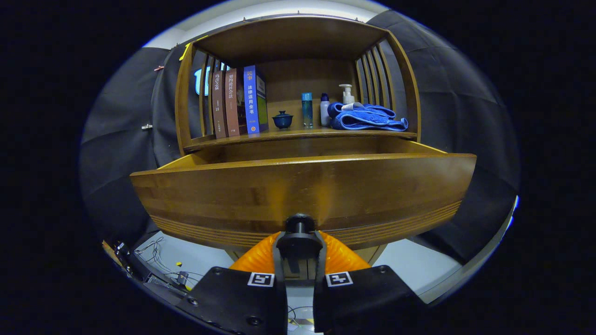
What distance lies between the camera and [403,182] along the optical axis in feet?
0.425

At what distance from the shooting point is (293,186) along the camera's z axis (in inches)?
5.14

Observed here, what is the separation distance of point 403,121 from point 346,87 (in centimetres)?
29.4

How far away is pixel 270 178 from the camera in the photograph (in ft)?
0.419

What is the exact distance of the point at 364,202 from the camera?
137 millimetres

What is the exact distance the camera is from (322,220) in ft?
0.467

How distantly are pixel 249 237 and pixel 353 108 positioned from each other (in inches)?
14.22

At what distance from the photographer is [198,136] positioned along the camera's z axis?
87.1 cm

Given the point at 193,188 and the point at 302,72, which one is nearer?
the point at 193,188

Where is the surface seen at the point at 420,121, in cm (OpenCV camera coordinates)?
(27.0, -13.7, 24.6)

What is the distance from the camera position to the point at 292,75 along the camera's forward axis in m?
0.519

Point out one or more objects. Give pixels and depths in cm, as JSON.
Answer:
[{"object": "shelf", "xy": [298, 135], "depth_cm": 27.5}, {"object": "drawer", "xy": [302, 190], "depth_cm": 13.2}]

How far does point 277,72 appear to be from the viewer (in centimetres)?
50.7

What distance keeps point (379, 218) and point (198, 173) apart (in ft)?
0.639

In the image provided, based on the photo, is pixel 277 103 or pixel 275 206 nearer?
pixel 275 206

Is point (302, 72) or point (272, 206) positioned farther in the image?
point (302, 72)

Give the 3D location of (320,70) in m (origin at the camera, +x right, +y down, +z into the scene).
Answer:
(0.082, -0.516, 0.512)

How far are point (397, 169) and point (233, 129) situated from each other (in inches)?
18.17
